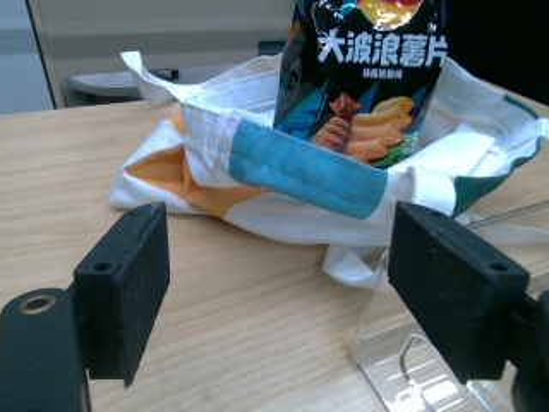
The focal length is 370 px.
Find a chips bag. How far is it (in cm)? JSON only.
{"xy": [364, 54], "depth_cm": 28.3}
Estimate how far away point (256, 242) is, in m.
0.29
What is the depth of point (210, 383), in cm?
20.5
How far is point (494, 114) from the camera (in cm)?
34.0
